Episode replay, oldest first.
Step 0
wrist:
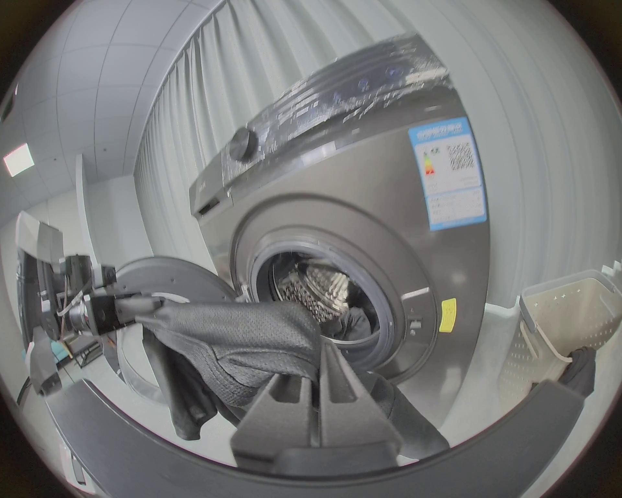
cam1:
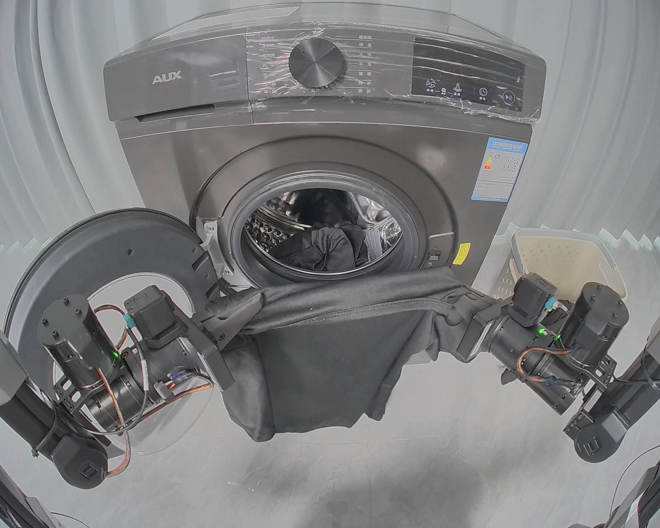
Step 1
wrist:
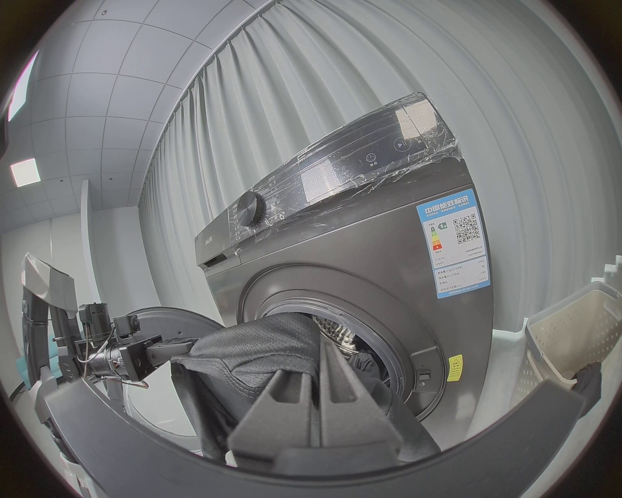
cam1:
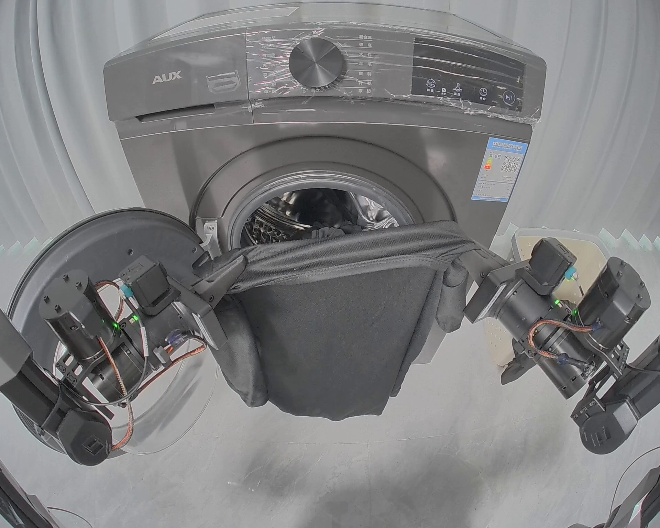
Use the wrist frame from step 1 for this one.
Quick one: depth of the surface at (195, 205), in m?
1.284
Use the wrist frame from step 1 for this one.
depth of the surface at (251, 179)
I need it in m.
0.970
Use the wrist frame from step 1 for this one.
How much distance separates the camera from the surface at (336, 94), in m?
0.648
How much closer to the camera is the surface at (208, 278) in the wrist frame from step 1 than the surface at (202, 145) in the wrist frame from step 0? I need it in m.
0.610
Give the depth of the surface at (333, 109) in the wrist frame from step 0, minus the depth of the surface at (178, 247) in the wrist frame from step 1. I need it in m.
-1.455
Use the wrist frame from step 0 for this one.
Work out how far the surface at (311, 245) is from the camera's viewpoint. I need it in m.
0.259
